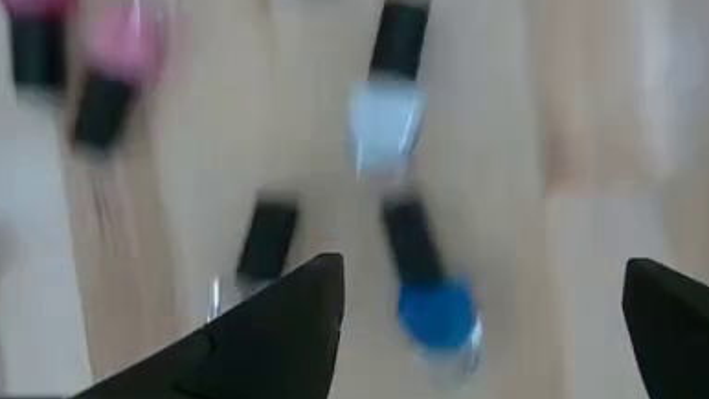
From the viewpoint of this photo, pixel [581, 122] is 20cm away.
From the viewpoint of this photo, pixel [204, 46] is 23cm away.
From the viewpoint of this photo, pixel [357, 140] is 20cm away.
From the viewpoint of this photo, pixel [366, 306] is 22cm away.
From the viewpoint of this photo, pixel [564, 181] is 20cm away.
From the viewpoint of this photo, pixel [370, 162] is 21cm away.
